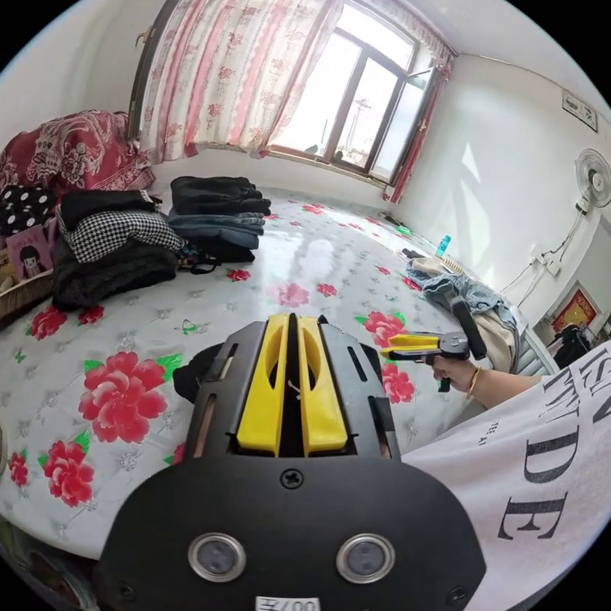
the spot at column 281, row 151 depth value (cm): 192.8
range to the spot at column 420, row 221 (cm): 250.1
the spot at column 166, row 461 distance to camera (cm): 27.3
